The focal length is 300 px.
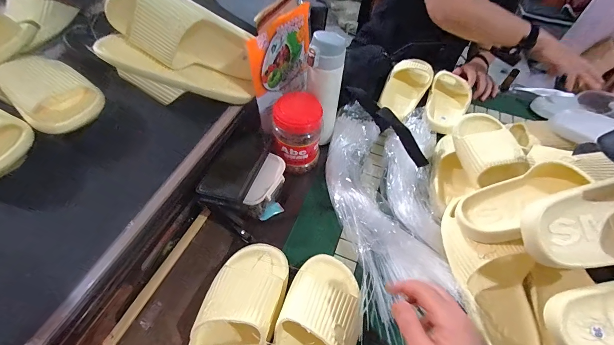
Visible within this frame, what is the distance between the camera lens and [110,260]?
371mm

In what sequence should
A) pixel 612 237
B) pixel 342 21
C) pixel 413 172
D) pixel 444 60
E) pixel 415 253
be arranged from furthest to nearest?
pixel 342 21 > pixel 444 60 > pixel 413 172 > pixel 415 253 > pixel 612 237

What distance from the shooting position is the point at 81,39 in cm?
56.4

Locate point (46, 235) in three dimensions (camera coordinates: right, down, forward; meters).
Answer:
(-0.390, 0.094, 0.447)

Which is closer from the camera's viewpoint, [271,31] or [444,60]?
[271,31]

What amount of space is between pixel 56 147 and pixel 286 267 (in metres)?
0.407

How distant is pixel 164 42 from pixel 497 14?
72.3 cm

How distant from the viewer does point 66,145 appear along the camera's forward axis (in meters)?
0.478

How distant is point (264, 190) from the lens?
19.02 inches

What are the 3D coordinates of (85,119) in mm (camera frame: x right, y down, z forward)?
(-333, -80, 449)

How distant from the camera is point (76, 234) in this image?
1.564 ft

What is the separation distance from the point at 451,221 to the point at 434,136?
19.8cm

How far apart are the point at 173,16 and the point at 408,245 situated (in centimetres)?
50.0

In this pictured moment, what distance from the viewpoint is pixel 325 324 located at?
367 mm

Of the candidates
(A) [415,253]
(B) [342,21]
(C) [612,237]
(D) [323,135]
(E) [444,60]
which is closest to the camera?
(C) [612,237]

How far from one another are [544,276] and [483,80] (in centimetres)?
52.8

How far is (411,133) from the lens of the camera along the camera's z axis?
23.10 inches

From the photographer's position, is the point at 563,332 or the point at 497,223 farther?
the point at 497,223

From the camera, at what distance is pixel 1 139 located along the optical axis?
404 mm

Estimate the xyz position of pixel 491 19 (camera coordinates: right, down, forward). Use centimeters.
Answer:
(43.3, -36.1, 70.4)

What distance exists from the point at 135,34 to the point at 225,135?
0.213 m

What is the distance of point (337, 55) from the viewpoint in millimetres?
496

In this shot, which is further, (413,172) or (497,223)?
(413,172)
